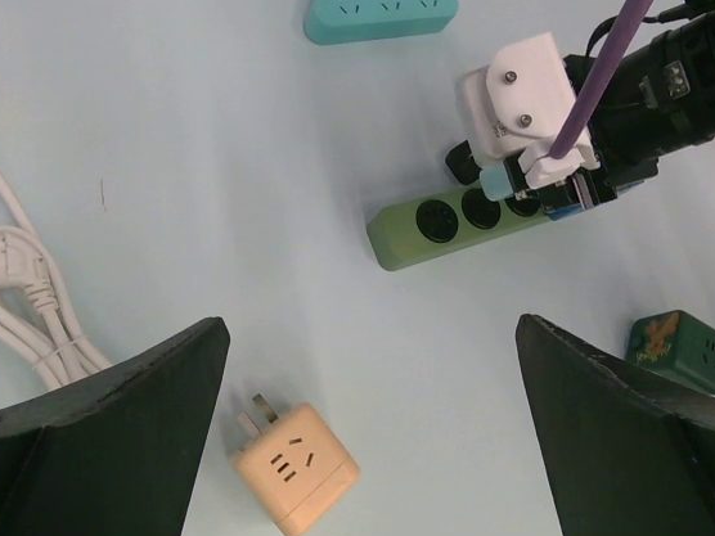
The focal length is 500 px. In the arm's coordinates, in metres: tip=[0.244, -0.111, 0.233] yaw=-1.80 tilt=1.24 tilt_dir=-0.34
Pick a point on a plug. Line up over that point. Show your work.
Plug: pixel (296, 464)
Where the gripper would land: (273, 397)
Error right in the image ≈ 0.009 m
Error up in the image ≈ -0.043 m
Image right, in the arm's axes = (cos(yaw), sin(yaw)) = (cos(-1.80), sin(-1.80)) = (-0.227, -0.974)
Image up, in the arm's axes = (-sin(yaw), cos(yaw)) = (0.974, -0.227)
Move = error right * image right + error up * image up = 0.009 * (-0.227, -0.974) + (-0.043) * (0.974, -0.227) = (-0.044, 0.001) m
Goal = tip + move = (0.244, -0.111) + (-0.044, 0.001) = (0.200, -0.110) m
Length of the move = sqrt((-0.044)^2 + 0.001^2) = 0.044 m
Lined up before moving (within 0.02 m)? 0.044 >= 0.02, so no
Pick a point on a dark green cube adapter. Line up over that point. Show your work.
Dark green cube adapter: pixel (673, 345)
Where the gripper would land: (273, 397)
Error right in the image ≈ 0.324 m
Error up in the image ≈ 0.047 m
Image right, in the arm's axes = (cos(yaw), sin(yaw)) = (cos(-1.80), sin(-1.80)) = (-0.227, -0.974)
Image up, in the arm's axes = (-sin(yaw), cos(yaw)) = (0.974, -0.227)
Move = error right * image right + error up * image up = 0.324 * (-0.227, -0.974) + 0.047 * (0.974, -0.227) = (-0.028, -0.326) m
Goal = tip + move = (0.244, -0.111) + (-0.028, -0.326) = (0.216, -0.437) m
Length of the move = sqrt((-0.028)^2 + (-0.326)^2) = 0.327 m
Lined up before moving (within 0.02 m)? 0.327 >= 0.02, so no
